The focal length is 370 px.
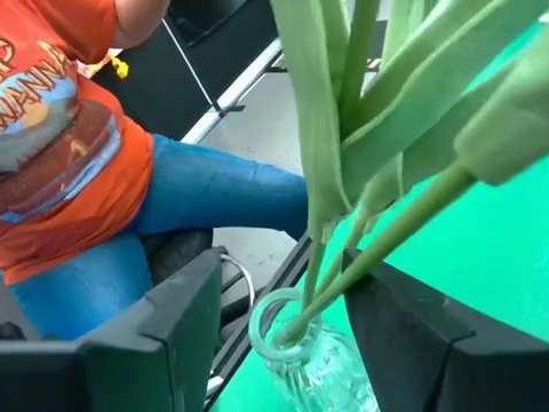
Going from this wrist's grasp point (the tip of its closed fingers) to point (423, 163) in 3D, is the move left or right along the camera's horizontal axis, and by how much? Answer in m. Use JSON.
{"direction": "right", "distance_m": 0.038}

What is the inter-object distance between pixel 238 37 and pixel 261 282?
1738mm

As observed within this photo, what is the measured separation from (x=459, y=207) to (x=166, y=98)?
6.720 ft

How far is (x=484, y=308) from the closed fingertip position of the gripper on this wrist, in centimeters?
20.5

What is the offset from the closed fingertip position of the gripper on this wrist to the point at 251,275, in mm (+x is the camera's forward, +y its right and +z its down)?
(1298, -95, 245)

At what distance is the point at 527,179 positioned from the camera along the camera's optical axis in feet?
1.007

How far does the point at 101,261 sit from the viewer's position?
0.683 m

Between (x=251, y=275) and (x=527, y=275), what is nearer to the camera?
(x=527, y=275)

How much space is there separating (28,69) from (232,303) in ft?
3.091

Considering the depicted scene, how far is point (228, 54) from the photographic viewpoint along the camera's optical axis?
2374 millimetres

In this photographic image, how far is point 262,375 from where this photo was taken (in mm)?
279

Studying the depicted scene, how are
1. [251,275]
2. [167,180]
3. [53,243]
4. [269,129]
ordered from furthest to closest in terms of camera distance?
[269,129]
[251,275]
[167,180]
[53,243]

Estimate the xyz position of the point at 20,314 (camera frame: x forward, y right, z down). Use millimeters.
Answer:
(706, -514, 219)

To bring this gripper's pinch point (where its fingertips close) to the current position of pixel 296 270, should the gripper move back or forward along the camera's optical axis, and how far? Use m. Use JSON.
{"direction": "forward", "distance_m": 0.220}

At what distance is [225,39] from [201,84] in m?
0.338

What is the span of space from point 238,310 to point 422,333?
1229 mm

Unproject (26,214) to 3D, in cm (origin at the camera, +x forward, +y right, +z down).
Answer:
(59.8, -42.3, 1.5)

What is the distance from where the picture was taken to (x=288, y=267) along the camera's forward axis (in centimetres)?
34.0

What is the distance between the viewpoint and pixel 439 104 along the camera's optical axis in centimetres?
8.6

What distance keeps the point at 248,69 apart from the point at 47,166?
2.126 metres

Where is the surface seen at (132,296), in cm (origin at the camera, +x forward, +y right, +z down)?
(70.5, -28.0, 17.8)

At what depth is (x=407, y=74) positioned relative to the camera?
8.6 centimetres

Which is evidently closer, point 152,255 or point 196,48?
point 152,255

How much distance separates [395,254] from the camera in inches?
12.06

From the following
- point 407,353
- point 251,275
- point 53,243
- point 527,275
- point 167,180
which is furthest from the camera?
point 251,275

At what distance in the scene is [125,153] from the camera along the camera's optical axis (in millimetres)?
688

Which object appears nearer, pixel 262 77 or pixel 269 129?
pixel 269 129
